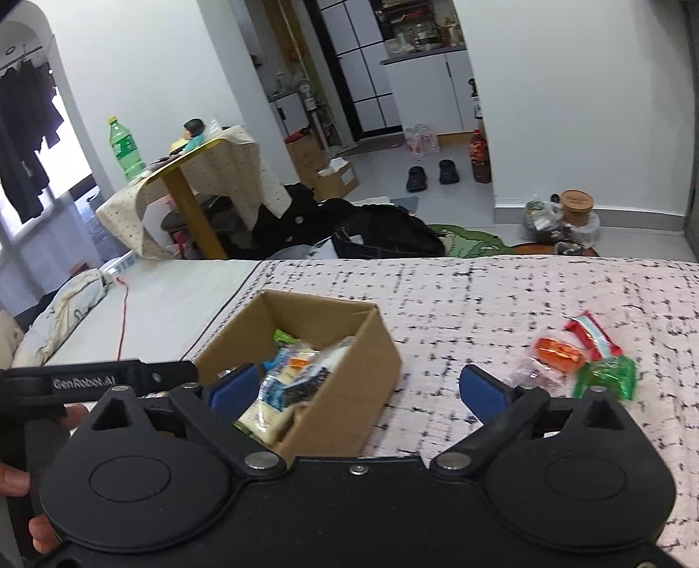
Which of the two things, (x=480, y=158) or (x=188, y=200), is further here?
(x=480, y=158)

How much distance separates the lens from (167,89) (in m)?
1.26

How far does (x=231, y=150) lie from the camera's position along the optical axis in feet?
3.63

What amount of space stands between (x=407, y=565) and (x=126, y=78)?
191.8cm

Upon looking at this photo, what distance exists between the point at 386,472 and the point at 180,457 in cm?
4.0

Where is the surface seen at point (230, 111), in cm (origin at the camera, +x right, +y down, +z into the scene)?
(-67.3, -91.9, 142.9)

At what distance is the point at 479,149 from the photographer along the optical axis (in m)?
1.48

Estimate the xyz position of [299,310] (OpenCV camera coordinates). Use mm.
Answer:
(-63, 24, 340)

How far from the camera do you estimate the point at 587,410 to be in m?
0.07

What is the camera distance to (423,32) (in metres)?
1.85

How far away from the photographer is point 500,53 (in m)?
0.84

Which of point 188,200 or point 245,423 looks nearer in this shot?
point 245,423

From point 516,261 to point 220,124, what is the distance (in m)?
1.67

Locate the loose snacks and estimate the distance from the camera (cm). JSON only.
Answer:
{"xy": [577, 356], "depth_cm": 23.7}

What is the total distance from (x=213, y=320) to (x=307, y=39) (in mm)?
3159

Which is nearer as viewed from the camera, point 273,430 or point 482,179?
point 273,430

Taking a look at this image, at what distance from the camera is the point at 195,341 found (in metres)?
0.49

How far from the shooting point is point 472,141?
4.910ft
